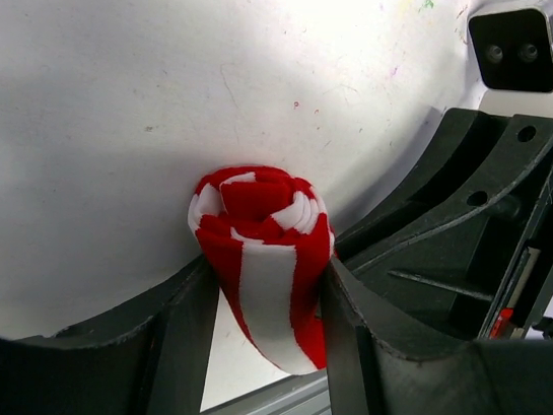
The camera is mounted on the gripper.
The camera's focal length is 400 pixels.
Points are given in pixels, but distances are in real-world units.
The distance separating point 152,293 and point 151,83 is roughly 2 inches.
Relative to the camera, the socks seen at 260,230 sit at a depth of 5 inches.
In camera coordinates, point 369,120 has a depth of 7 inches.
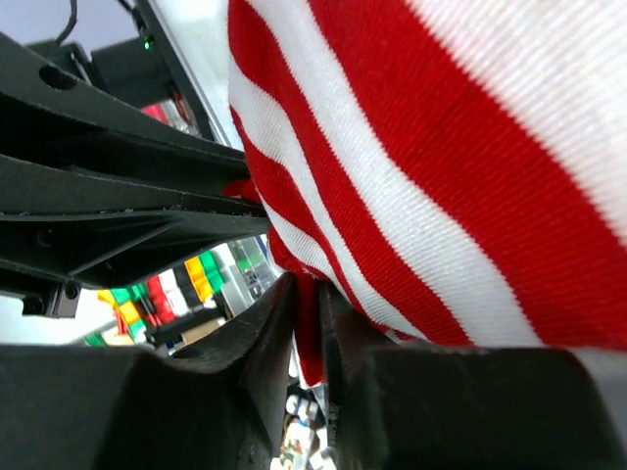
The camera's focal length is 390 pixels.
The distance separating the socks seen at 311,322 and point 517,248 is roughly 4 inches.
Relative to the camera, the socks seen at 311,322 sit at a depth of 5 inches.
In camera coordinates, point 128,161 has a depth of 5 inches.
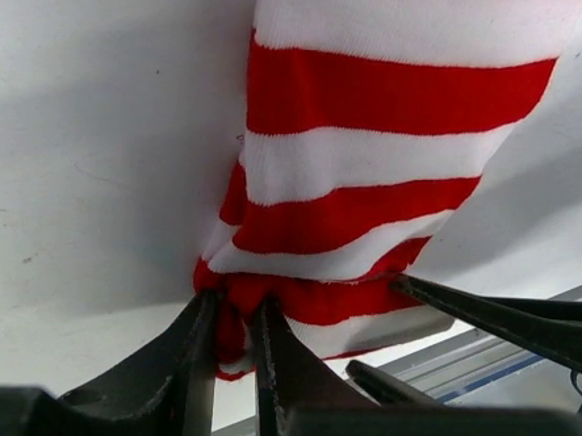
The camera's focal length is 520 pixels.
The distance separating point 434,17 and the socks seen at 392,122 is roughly 1 inch.
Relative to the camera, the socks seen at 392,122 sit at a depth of 5 inches.
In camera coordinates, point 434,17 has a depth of 4 inches.
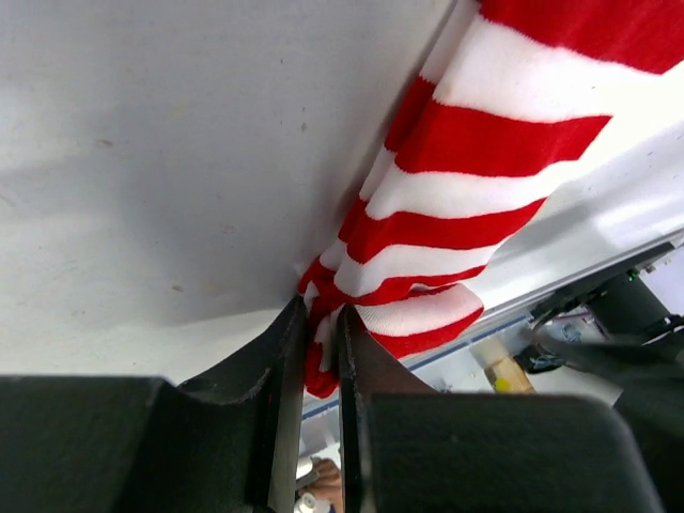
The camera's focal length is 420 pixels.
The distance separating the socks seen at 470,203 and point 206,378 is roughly 3 inches.
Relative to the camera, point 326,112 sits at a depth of 3 inches.
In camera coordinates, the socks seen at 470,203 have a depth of 5 inches.
